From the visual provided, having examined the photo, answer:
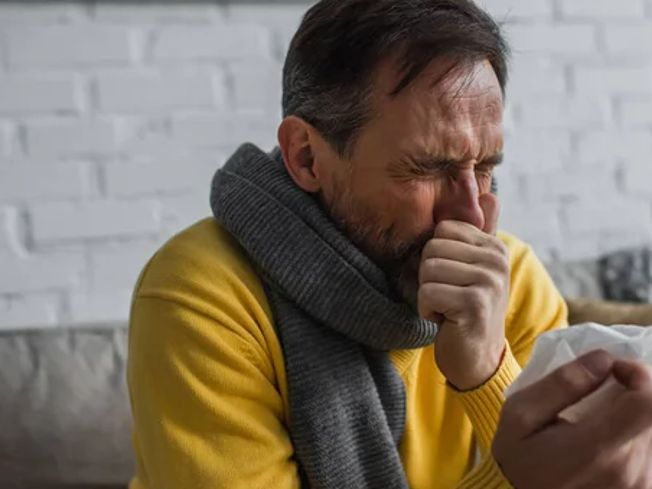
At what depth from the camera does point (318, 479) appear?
1.10 metres

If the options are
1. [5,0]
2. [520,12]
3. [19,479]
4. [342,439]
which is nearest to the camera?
[342,439]

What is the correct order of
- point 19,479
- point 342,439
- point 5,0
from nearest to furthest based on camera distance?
1. point 342,439
2. point 19,479
3. point 5,0

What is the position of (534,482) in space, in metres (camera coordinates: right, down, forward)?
(0.17, 0.19, 0.83)

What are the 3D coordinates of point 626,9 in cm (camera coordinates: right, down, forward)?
(66, -52, 225)

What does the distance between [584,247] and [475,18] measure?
4.02ft

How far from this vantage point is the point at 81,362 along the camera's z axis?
153cm

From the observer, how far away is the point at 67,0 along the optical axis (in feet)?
5.81

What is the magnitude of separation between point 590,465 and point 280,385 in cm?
43

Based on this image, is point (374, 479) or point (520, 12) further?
point (520, 12)

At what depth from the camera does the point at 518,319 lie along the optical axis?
1.32 metres

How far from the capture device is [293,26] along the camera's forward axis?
194 cm

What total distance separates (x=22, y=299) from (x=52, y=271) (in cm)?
7

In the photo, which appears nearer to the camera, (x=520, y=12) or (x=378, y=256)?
(x=378, y=256)

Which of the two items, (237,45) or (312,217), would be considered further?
(237,45)

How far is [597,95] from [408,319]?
1.28m

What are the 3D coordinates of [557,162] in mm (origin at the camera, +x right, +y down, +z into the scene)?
(497, -177, 2195)

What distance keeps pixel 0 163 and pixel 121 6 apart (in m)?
0.35

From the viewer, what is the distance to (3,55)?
1.73m

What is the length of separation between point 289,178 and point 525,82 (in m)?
1.11

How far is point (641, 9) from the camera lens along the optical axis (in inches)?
89.0

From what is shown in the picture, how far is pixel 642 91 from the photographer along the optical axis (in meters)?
2.28

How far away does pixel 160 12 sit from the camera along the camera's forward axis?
6.03 ft
